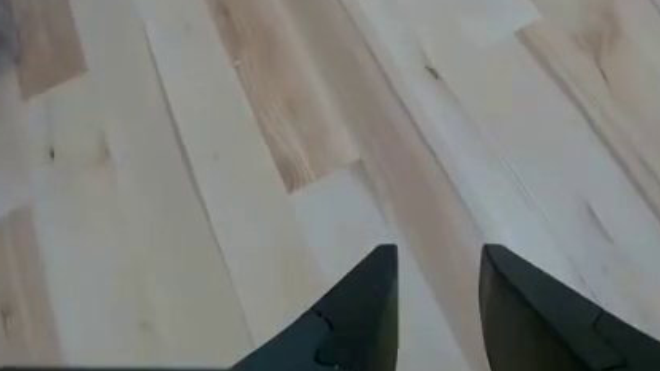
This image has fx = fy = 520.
As far as I can tell, point (x=644, y=109) is 24.8 centimetres from the camera.
The distance between the lens and point (x=37, y=145) is 33.3 centimetres.
Of point (x=188, y=19) and point (x=581, y=34), the one nearer the lens is point (x=581, y=34).
Of point (x=598, y=113) and point (x=269, y=121), the camera is closer to point (x=598, y=113).
